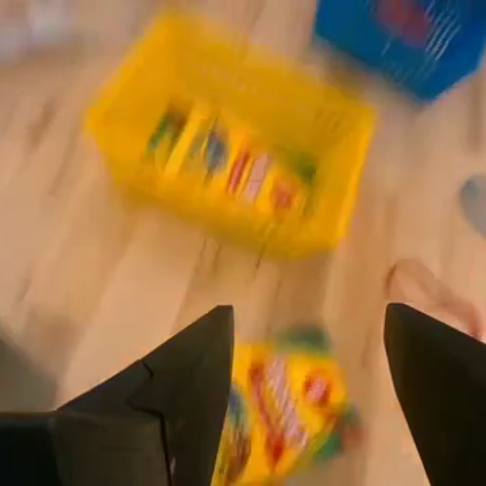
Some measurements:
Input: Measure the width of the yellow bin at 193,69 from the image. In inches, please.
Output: Around 6.0 in, I'd say.
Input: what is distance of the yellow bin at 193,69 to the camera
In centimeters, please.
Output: Its depth is about 29.8 cm.
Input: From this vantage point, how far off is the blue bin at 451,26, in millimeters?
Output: The depth is 430 mm.
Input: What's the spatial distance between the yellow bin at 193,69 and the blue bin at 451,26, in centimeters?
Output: Looks like 28.2 cm.
